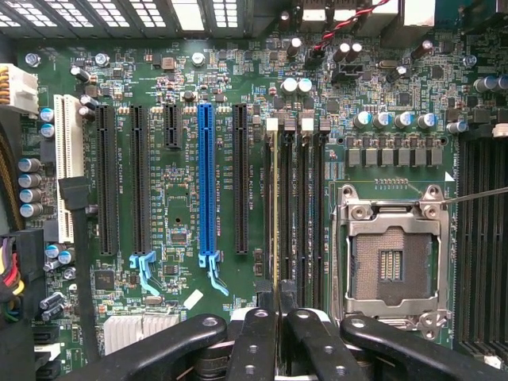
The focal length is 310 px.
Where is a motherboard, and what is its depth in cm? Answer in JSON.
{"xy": [242, 163], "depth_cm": 19.3}
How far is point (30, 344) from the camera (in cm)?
17.3
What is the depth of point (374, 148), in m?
0.194
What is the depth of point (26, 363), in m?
0.170
